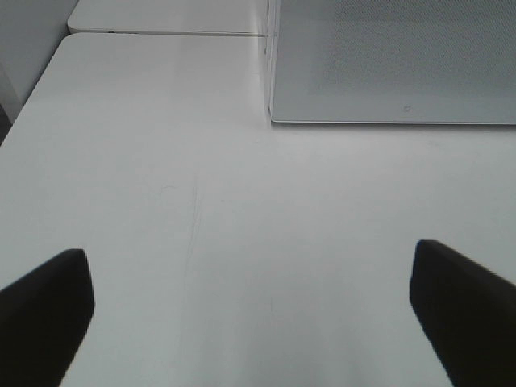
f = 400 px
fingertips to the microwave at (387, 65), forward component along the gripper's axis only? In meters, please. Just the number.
0.372
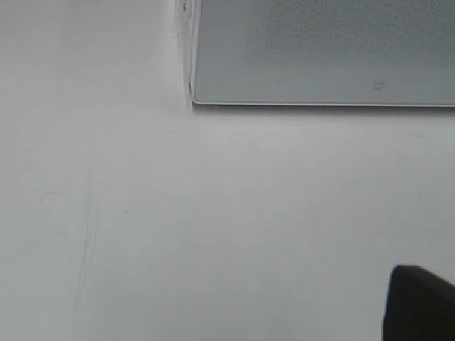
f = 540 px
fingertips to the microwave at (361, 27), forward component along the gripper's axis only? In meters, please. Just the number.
0.372
